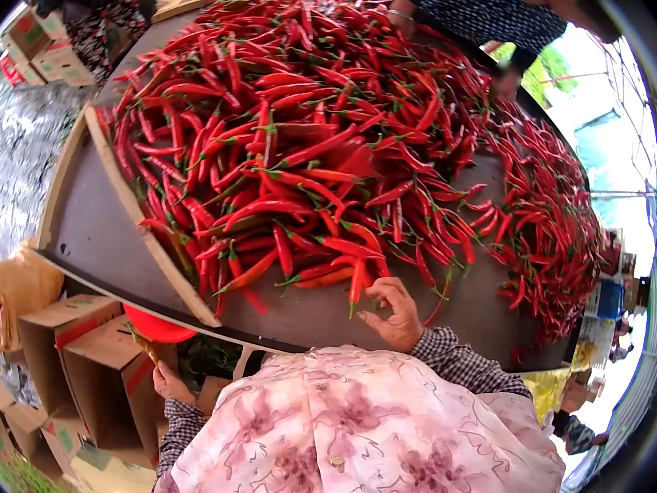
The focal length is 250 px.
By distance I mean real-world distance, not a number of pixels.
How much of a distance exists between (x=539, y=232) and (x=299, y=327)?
84.2cm

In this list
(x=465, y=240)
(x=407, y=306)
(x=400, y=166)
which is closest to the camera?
(x=407, y=306)

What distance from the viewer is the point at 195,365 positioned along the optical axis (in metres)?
0.984

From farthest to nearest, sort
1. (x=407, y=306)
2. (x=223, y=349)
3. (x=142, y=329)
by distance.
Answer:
(x=223, y=349) > (x=142, y=329) > (x=407, y=306)

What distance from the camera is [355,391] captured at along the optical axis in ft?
0.684

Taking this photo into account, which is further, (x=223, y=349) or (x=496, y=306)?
(x=223, y=349)

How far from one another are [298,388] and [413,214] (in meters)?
0.430

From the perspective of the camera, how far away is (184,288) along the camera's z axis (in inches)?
15.63

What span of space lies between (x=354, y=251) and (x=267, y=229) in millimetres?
162

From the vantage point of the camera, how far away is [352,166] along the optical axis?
17.01 inches

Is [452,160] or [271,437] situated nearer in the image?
[271,437]

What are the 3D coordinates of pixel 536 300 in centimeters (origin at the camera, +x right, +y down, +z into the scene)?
(71.6, 17.2, 63.2)

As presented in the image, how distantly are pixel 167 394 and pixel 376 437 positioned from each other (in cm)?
41.3

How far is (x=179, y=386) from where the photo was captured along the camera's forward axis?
1.224 ft

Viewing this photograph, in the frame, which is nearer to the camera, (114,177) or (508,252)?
(114,177)

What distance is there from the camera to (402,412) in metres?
0.176

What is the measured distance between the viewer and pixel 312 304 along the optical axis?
480mm

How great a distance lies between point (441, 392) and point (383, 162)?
1.445 ft

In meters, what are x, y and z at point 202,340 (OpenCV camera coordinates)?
(-0.562, 0.420, 0.980)

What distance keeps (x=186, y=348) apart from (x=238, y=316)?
2.578ft

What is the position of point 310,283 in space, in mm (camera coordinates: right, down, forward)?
(-32, 68, 463)

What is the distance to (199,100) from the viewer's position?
386 mm

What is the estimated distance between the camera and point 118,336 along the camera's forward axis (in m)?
0.637
